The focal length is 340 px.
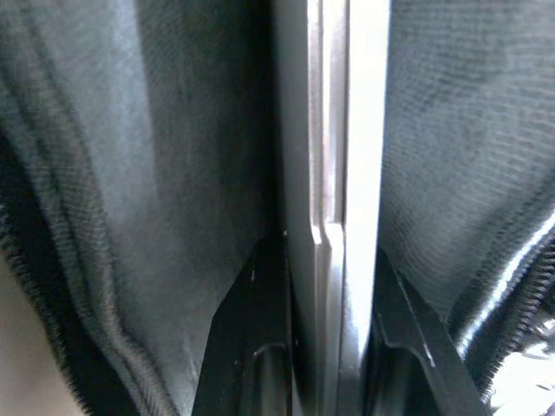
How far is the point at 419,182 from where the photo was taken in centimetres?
7.2

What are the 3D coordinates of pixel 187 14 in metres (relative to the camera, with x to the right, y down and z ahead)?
(-0.016, -0.035, 0.061)

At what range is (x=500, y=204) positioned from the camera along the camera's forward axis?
6.1 cm

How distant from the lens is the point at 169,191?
2.93 inches

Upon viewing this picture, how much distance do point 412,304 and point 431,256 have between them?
0.01 meters

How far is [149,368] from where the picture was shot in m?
0.09

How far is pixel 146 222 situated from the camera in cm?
7.4

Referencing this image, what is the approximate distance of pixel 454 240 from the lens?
0.225 feet

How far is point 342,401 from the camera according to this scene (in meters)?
0.06

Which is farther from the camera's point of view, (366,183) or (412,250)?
(412,250)

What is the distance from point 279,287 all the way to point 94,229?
3.9 centimetres

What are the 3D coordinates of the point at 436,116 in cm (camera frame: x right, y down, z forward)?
(3.0, -1.7, 6.4)

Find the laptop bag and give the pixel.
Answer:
(129, 173)

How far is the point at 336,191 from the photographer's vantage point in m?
0.06

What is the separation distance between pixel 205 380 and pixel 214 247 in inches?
1.49
